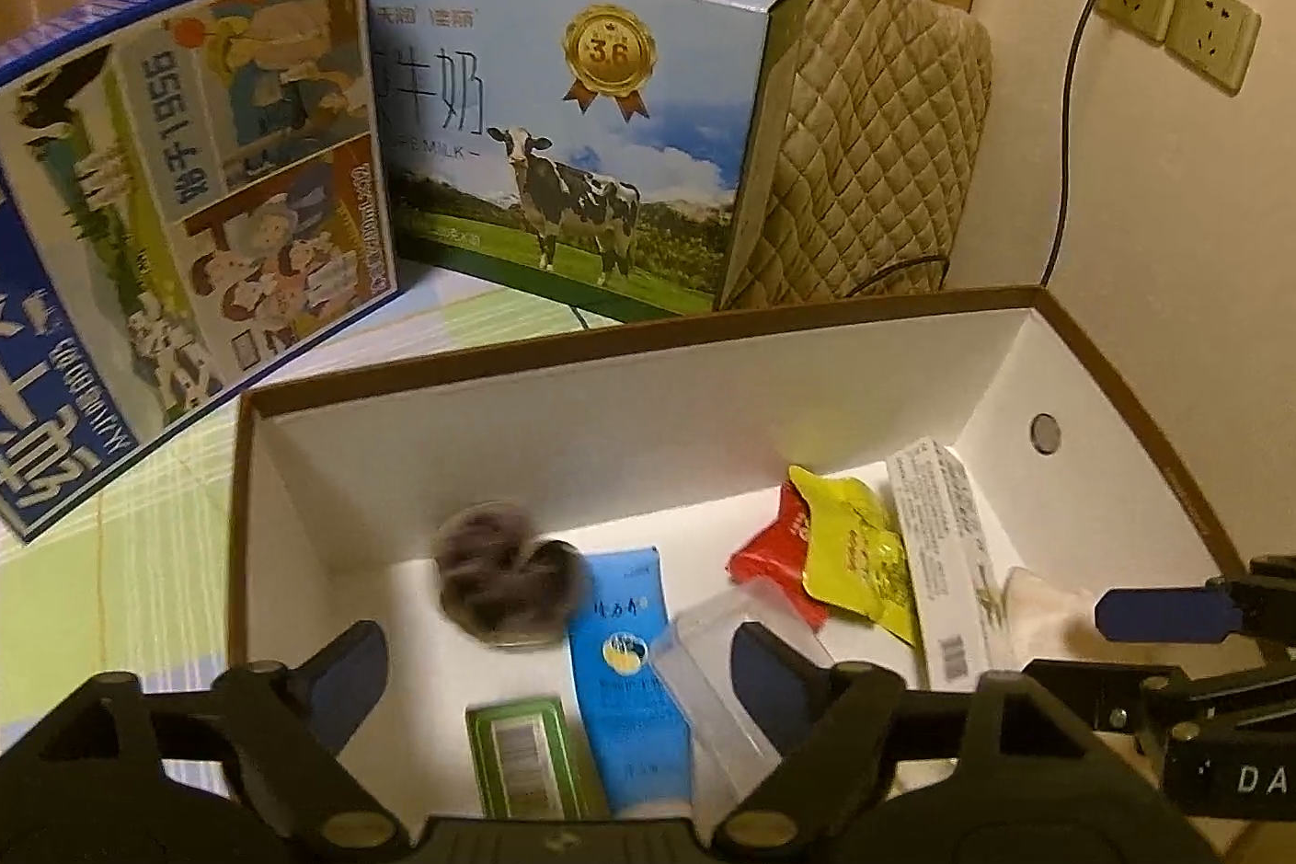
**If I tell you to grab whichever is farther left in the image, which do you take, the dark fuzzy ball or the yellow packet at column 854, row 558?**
the dark fuzzy ball

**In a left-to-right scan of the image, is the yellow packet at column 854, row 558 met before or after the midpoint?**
after

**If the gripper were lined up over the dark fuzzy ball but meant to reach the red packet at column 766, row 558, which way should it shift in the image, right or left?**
right

